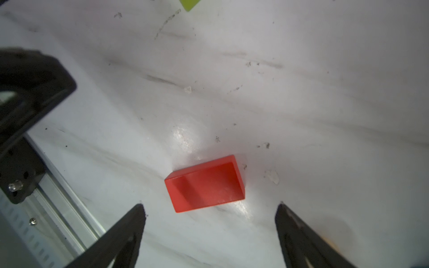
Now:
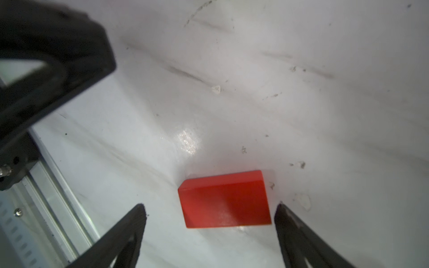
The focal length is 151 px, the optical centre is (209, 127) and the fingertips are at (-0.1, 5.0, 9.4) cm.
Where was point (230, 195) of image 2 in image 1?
[208, 179]
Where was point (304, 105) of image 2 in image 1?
[262, 94]
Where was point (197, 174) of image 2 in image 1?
[181, 165]
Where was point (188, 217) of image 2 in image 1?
[176, 203]
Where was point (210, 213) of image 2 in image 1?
[194, 197]
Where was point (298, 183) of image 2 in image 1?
[266, 162]
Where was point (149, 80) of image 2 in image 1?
[131, 90]
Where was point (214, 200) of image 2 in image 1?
[196, 185]
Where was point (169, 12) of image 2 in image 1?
[141, 29]
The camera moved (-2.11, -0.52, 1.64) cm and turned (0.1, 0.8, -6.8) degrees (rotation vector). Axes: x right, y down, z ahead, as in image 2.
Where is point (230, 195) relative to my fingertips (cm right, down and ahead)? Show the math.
Same point in image 1: (208, 179)
Lens distortion: small
With the camera's turn undone = (208, 179) rotated by (-0.1, -0.8, 6.8) degrees = (200, 179)
Parallax in x = 200 − 230 = -30 px
Pixels from centre = 200 − 209 = -9 px
Depth = (focal length × move right − pixels from centre × move ahead) ÷ parallax = (151 × (-2.11) − (-9) × 1.64) ÷ (-30) = (-318.61 − (-14.76)) ÷ (-30) = -303.85 ÷ (-30) = 10.1 cm
Right of the camera ≈ 1.4 cm
Down from the camera ≈ 4.3 cm
From the fingertips = (right, down, depth) − fingertips = (1.4, 4.3, 10.1) − (-0.1, 5.0, 9.4) = (1.5, -0.7, 0.7) cm
If I closed now, would that point be between the fingertips? maybe
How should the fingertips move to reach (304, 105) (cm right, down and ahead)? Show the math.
Same point in image 1: (262, 94)
Lens distortion: small
With the camera's turn undone = (262, 94) rotated by (-0.1, -0.8, 6.8) degrees = (263, 101)
Parallax in x = 263 − 304 = -41 px
Pixels from centre = 263 − 209 = 54 px
Depth = (focal length × move right − pixels from centre × move ahead) ÷ parallax = (151 × (-2.11) − 54 × 1.64) ÷ (-41) = (-318.61 − 88.56) ÷ (-41) = -407.17 ÷ (-41) = 9.9 cm
Right of the camera ≈ 6.3 cm
Down from the camera ≈ -1.3 cm
From the fingertips = (right, down, depth) − fingertips = (6.3, -1.3, 9.9) − (-0.1, 5.0, 9.4) = (6.4, -6.3, 0.5) cm
If I closed now, would that point be between the fingertips? no
